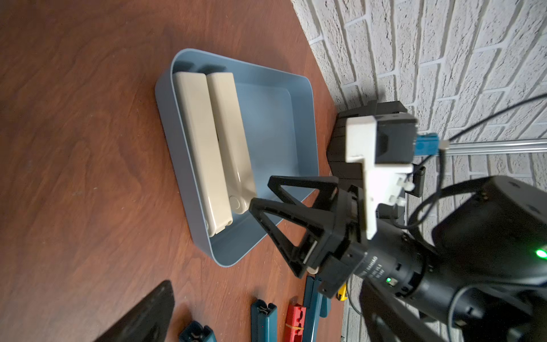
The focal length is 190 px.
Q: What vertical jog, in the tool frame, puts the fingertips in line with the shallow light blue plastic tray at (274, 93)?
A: Up: 0.058 m.
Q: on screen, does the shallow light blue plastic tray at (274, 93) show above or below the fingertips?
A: Above.
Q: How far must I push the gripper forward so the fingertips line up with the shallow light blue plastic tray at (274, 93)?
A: 0.285 m.
